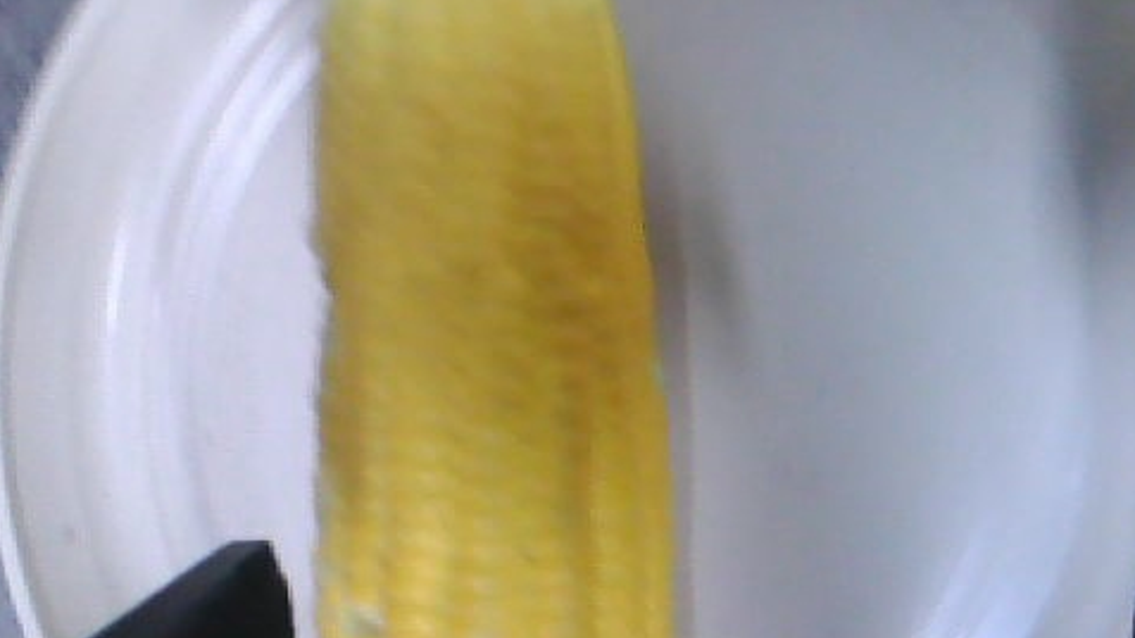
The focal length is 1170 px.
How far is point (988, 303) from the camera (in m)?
0.17
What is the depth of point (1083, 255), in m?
0.17
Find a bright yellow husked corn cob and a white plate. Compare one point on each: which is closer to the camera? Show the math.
Bright yellow husked corn cob: at (493, 410), depth ≈ 15.0 cm
White plate: at (1007, 274), depth ≈ 17.3 cm
Compare the depths: 15.0 < 17.3
Closer to the camera: bright yellow husked corn cob
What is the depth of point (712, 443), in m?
0.19
